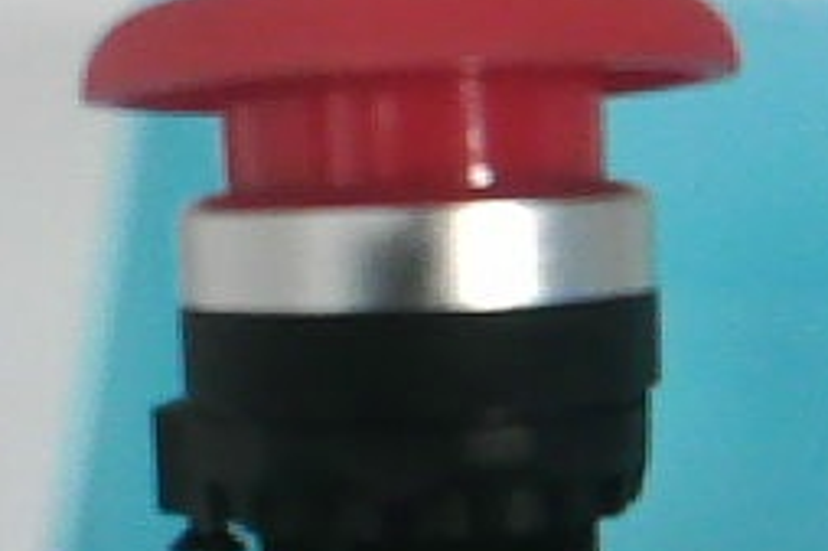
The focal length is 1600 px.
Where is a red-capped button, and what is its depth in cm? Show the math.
Pixel: (399, 89)
Opposite edges: (89, 100), (718, 75)
Span in pixels = √((718 − 89)² + (100 − 75)²) = 629 px
True span ≈ 3.6 cm
Depth = focal length × true span / span in pixels = 1600 × 3.6 / 629 = 9.2 cm
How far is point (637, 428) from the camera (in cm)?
9.4
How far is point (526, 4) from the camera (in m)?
0.084
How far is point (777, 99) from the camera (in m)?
0.306
